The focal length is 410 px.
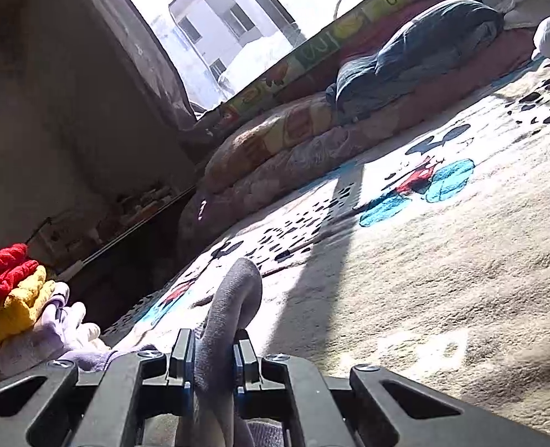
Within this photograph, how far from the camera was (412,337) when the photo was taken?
268mm

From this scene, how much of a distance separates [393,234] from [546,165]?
0.191 m

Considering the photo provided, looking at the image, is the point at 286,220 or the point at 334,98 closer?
the point at 286,220

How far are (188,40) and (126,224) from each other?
0.919 metres

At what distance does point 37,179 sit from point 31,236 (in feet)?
1.200

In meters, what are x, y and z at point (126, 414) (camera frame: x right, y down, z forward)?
(-0.026, 0.035, 0.066)

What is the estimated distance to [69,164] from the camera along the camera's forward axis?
2215 mm

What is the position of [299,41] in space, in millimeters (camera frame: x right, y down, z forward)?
(122, -752, 1597)

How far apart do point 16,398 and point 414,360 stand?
23.5 centimetres

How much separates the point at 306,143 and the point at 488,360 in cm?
109.9

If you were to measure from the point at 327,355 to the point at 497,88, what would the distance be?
2.528ft

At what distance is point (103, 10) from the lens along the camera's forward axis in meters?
1.617

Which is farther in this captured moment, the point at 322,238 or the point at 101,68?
the point at 101,68

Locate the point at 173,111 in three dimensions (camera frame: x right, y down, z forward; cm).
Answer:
(-43.4, -49.4, 171.8)

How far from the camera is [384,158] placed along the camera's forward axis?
2.914 ft

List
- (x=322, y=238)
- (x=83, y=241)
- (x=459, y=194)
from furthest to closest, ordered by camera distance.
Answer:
(x=83, y=241) → (x=322, y=238) → (x=459, y=194)

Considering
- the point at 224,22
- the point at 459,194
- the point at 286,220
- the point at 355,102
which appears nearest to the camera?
the point at 459,194

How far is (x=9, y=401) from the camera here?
0.205ft

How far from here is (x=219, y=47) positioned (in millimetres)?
1747

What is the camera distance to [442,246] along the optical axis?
0.355 metres

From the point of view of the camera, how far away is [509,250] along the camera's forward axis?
0.905ft

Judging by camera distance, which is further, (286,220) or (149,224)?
(149,224)

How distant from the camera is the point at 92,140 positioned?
214.3 cm
